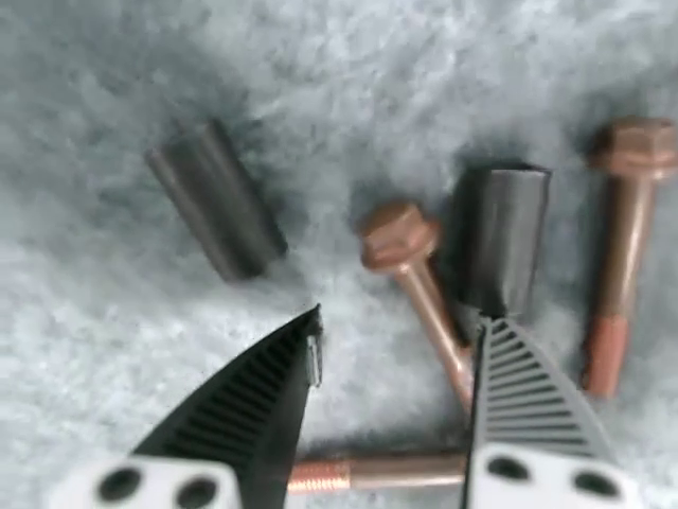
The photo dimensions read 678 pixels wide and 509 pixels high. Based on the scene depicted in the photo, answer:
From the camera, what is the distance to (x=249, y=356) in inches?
4.25

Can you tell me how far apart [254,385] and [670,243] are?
109mm

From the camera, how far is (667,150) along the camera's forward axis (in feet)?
0.342

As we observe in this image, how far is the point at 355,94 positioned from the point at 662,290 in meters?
0.096

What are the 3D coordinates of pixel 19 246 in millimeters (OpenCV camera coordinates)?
(-81, -2, 122)

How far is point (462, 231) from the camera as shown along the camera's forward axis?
121mm

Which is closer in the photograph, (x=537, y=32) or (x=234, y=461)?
(x=234, y=461)

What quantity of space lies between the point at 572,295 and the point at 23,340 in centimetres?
14.8

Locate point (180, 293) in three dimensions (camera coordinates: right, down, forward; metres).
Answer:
(-0.042, 0.010, 0.126)

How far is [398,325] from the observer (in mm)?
130

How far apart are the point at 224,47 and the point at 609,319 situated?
11.3 centimetres

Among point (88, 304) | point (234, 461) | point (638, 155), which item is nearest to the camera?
point (234, 461)

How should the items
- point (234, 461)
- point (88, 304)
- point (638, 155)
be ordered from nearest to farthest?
point (234, 461) < point (638, 155) < point (88, 304)

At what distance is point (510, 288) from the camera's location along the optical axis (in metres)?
0.115

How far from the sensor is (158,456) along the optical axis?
8.0 centimetres

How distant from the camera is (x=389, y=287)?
0.126 metres

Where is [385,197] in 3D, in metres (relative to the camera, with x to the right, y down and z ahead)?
(0.012, -0.014, 0.118)

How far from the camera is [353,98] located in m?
0.111

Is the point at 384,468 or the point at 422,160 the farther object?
the point at 384,468

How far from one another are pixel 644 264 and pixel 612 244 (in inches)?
0.61

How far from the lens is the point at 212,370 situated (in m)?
0.134

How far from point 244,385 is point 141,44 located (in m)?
0.078

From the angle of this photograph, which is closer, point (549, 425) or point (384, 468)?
point (549, 425)
